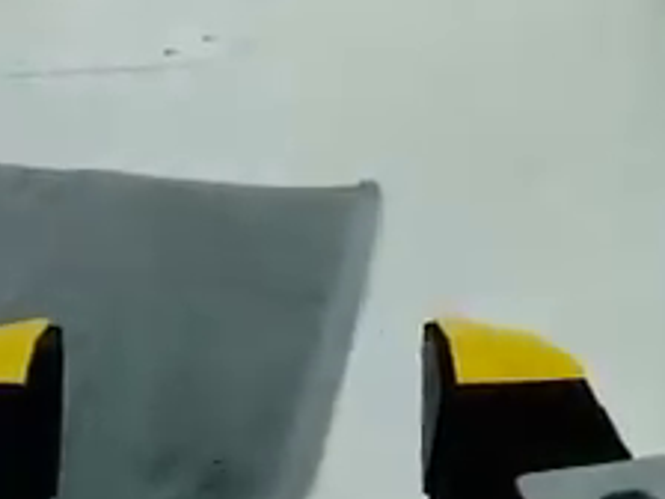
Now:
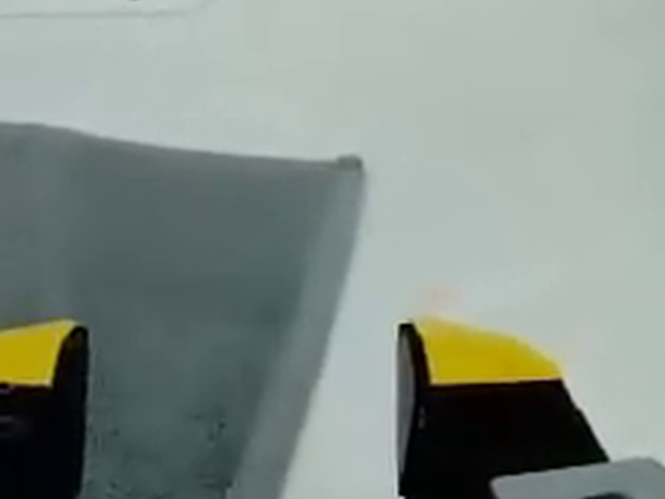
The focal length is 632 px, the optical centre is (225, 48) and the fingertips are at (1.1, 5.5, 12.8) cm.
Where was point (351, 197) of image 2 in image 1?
[368, 218]
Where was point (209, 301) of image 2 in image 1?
[245, 318]
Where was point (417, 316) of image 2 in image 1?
[441, 317]
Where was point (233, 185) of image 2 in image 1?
[265, 215]
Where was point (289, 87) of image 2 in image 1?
[311, 125]
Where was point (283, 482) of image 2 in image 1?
[309, 486]
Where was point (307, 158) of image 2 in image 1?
[330, 185]
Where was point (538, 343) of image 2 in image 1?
[560, 342]
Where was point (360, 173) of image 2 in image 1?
[377, 196]
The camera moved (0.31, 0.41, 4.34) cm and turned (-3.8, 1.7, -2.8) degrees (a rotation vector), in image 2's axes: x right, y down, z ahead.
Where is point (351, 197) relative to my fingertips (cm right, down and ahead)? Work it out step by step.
Match in image 1: (368, 218)
Lens distortion: too large to triangulate
Estimated depth: about 23.8 cm
Right of the camera: about 4.9 cm
Down from the camera: about 5.8 cm
Offset = (right, down, depth) - fingertips = (4.9, 5.8, 23.8) - (1.1, 5.5, 12.8) = (3.8, 0.3, 11.0) cm
Between the fingers? no
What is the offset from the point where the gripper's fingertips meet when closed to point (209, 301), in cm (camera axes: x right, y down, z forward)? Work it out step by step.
Match in image 1: (245, 318)
Lens distortion: too large to triangulate
Estimated depth: about 20.8 cm
Right of the camera: about -0.6 cm
Down from the camera: about 8.8 cm
Offset = (right, down, depth) - fingertips = (-0.6, 8.8, 20.8) - (1.1, 5.5, 12.8) = (-1.7, 3.3, 8.0) cm
Between the fingers? no
